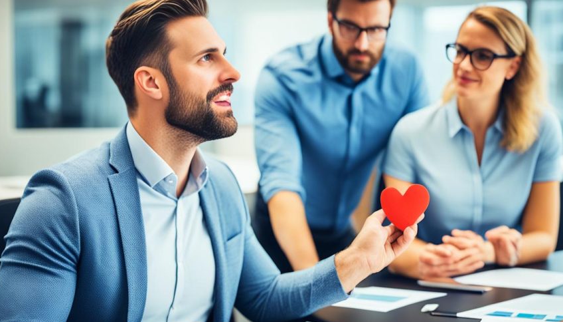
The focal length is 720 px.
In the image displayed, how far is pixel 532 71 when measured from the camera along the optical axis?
2.39m

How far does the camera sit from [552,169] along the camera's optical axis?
235cm

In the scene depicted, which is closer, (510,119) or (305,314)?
(305,314)

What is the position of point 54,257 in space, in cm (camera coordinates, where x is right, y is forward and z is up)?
(-41, 129, -17)

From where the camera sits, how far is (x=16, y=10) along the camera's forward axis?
4.69 meters

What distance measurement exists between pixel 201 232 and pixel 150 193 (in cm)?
15

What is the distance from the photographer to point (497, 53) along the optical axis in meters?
2.31

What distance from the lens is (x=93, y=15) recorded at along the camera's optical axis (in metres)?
5.04

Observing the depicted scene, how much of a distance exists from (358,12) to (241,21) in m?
3.47

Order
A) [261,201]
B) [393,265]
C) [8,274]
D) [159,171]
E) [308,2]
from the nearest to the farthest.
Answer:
1. [8,274]
2. [159,171]
3. [393,265]
4. [261,201]
5. [308,2]

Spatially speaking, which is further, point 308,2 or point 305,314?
point 308,2

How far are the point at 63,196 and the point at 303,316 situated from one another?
59cm

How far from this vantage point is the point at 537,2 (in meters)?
5.29

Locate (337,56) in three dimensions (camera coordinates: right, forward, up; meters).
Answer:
(0.19, 2.51, 0.36)

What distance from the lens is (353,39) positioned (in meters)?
2.38

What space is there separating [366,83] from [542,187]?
2.25ft

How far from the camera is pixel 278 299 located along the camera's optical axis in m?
1.61

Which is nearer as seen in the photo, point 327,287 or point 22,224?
point 22,224

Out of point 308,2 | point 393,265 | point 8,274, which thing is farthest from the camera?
point 308,2

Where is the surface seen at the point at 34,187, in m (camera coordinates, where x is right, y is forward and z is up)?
(-0.47, 1.37, -0.05)

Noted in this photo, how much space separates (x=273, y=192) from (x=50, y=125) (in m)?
2.98

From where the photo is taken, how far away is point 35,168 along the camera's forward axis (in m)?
4.83

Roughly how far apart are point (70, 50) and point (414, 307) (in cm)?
385
